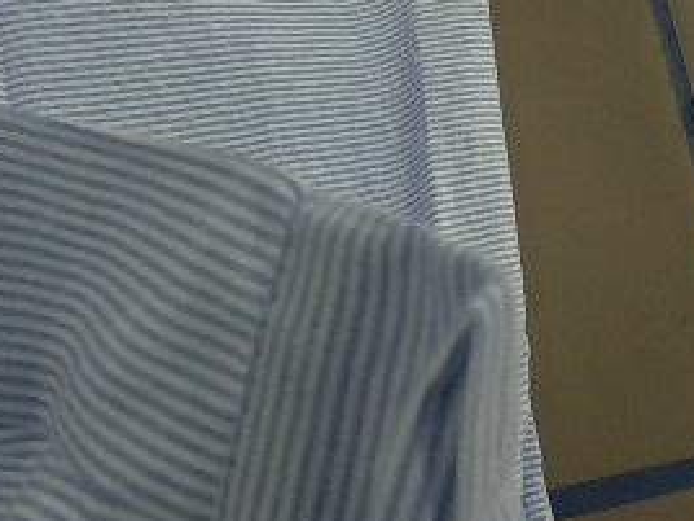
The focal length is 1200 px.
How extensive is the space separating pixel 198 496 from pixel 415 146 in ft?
0.62

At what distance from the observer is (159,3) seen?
0.35 m

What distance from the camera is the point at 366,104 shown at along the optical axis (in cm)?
38.1

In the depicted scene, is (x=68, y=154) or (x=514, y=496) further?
(x=68, y=154)

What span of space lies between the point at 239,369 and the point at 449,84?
0.20m

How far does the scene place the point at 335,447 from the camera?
19.2 centimetres

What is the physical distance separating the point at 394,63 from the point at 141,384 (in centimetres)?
20.0

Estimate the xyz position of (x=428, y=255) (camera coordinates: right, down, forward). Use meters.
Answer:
(0.013, -0.001, 0.191)

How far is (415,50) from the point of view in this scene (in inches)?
15.24

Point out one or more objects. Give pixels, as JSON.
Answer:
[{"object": "folded shoulder", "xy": [348, 304]}]

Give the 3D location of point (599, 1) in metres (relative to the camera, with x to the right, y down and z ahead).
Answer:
(0.099, -0.102, 0.463)

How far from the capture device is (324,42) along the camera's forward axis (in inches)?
15.01

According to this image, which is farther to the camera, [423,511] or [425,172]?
[425,172]

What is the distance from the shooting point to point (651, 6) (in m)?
0.48

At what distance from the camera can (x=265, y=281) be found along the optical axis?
20.4 cm

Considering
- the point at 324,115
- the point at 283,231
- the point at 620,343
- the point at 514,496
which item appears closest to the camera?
the point at 514,496

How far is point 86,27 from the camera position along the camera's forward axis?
1.114 ft

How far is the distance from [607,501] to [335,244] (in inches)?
9.05
